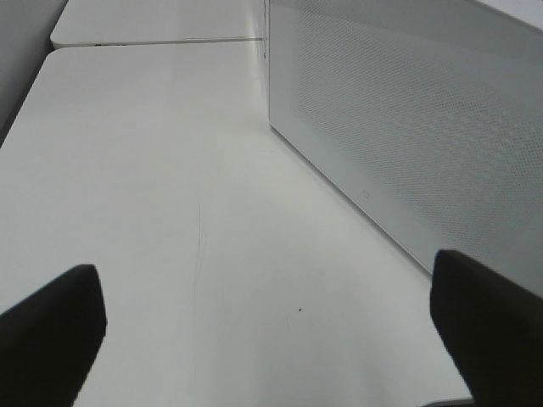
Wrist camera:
Of pixel (424,372) and pixel (37,391), which lies nearer to the camera? Use a full sentence.
Between pixel (424,372) and pixel (37,391), the one closer to the camera is pixel (37,391).
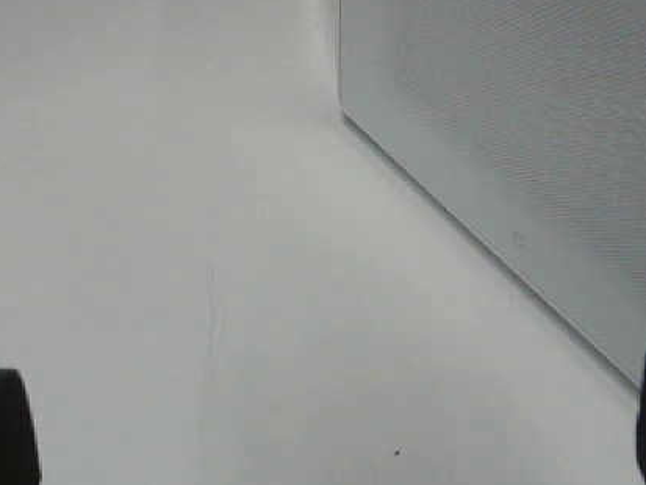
Of pixel (66,268) and pixel (202,43), which lies nearer to the camera? Use a full sentence.
Between pixel (66,268) and pixel (202,43), the one closer to the camera is pixel (66,268).
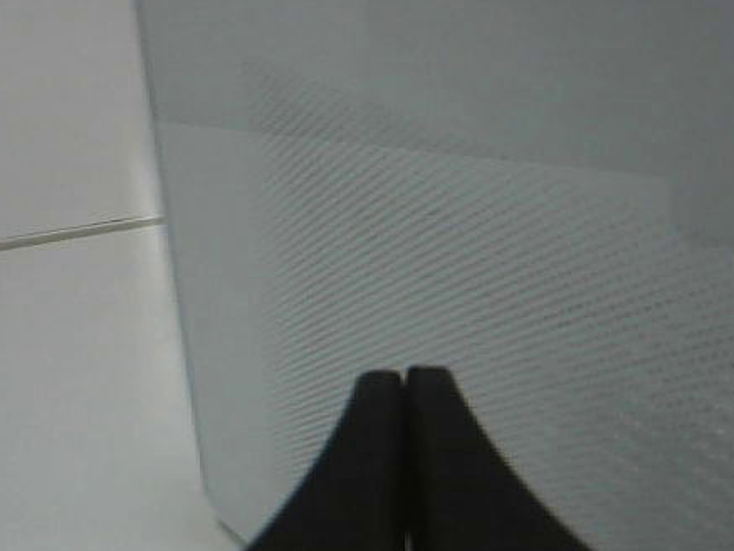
Of pixel (74,182) and pixel (607,378), which lies nearer to the camera? Use a full sentence.
Between pixel (74,182) and pixel (607,378), the one closer to the camera is pixel (607,378).
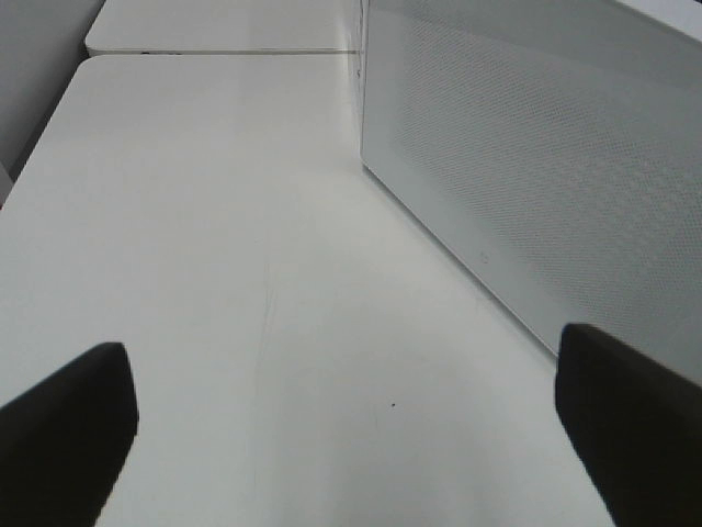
Of pixel (257,155) and pixel (495,411), which lies nearer to the camera? Use a full sentence.
Between pixel (257,155) and pixel (495,411), the one closer to the camera is pixel (495,411).
